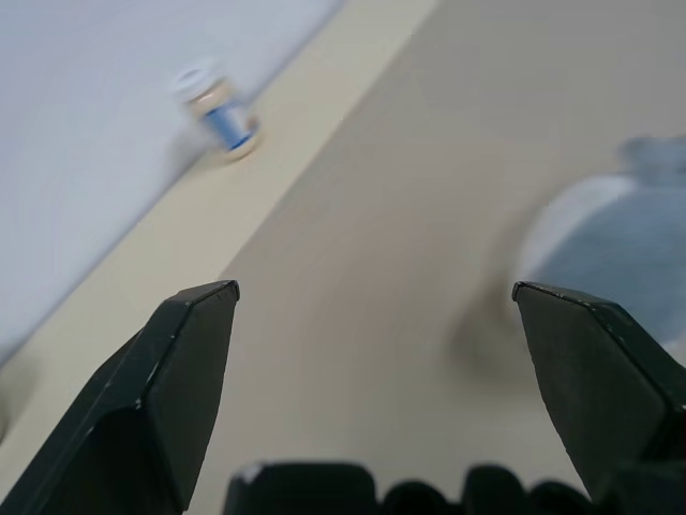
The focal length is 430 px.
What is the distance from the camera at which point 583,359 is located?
3.00 inches

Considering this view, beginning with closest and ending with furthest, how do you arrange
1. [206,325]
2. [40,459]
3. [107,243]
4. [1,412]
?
[40,459], [206,325], [1,412], [107,243]

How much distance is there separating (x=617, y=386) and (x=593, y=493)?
2.0 centimetres

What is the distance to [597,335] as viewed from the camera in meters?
0.073

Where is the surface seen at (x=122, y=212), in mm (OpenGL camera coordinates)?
(-247, 52, -471)

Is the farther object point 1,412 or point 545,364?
point 1,412

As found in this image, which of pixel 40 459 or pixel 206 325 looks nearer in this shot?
pixel 40 459

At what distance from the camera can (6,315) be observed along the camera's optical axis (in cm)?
41.3

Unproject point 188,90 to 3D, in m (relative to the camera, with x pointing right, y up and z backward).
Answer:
(-0.147, 0.160, -0.397)

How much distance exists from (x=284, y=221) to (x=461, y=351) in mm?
195

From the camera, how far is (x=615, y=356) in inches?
2.69

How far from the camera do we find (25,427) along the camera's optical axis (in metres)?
0.333

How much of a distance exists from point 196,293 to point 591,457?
0.079 metres

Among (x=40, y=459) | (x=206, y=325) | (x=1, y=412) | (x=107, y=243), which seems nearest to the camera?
(x=40, y=459)

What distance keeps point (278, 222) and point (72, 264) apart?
256mm

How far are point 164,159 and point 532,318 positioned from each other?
48.0 centimetres

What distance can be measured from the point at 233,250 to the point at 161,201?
0.565ft

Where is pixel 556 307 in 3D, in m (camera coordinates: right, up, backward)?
(0.044, -0.010, -0.086)

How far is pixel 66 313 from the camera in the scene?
1.354 ft

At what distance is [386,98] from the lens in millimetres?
408

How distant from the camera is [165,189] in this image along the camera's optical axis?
0.498 m

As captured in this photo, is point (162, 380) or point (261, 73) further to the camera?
point (261, 73)

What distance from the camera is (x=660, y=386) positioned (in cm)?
6.1
